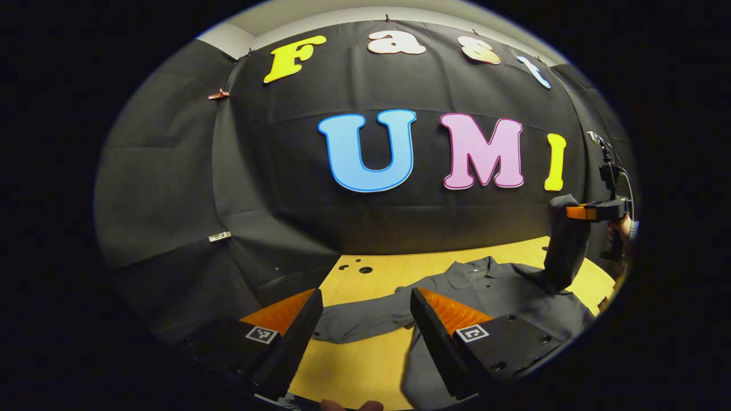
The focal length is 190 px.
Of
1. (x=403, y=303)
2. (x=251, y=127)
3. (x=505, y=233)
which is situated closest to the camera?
(x=403, y=303)

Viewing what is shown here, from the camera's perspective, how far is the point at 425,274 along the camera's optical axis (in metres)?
0.602

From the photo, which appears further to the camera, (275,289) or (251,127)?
(275,289)

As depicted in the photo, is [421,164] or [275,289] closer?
[421,164]

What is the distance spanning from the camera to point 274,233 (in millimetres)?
707

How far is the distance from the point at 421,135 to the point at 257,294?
970mm

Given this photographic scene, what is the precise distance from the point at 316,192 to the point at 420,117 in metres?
0.481

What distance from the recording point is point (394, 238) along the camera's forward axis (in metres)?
0.738

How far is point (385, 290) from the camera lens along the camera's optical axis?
53.4cm

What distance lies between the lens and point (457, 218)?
65.0 centimetres

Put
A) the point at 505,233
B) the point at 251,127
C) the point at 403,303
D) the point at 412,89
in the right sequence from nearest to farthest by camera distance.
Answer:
the point at 403,303, the point at 412,89, the point at 251,127, the point at 505,233

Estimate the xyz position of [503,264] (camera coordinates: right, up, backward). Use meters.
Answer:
(0.528, -0.236, -0.518)

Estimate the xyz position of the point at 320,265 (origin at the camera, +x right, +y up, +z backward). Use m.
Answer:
(-0.207, -0.295, -0.800)

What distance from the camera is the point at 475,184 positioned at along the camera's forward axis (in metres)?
0.575

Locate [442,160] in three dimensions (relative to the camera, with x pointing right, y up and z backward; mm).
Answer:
(268, 191, -568)

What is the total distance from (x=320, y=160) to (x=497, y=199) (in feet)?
2.281

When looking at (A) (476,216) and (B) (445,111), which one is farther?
(A) (476,216)

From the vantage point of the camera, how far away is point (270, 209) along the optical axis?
0.698m

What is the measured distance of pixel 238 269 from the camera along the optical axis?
0.587m

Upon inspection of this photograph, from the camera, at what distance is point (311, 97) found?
53.0cm

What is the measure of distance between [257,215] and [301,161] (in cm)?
31.9

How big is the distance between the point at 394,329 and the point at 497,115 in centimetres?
86.1

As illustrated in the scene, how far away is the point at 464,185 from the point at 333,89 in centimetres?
61.4
